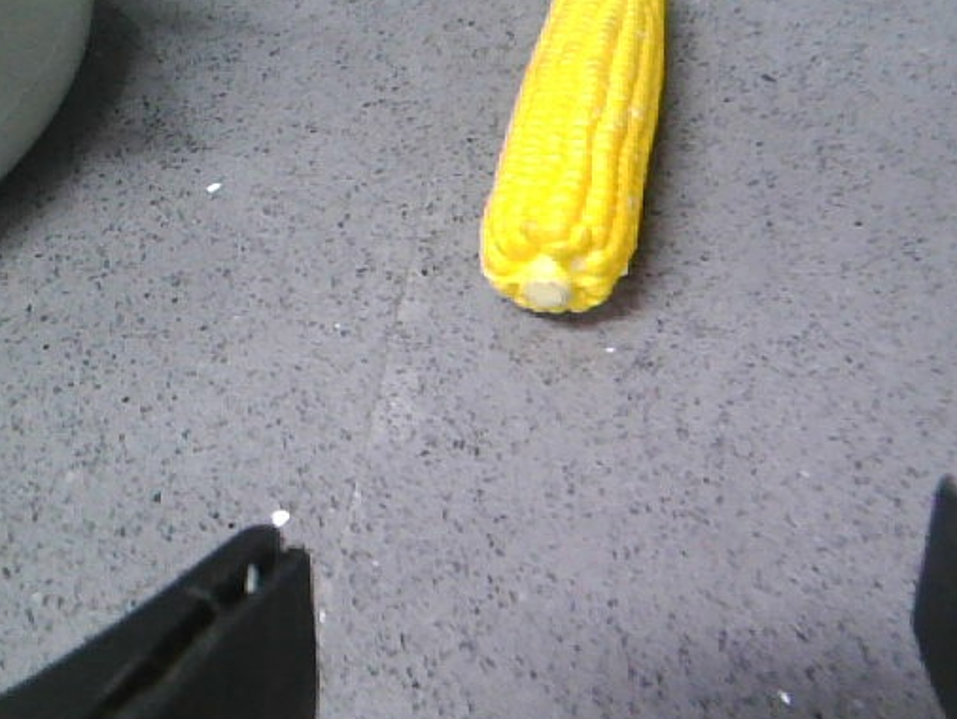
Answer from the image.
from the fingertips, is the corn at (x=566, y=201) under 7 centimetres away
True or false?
False
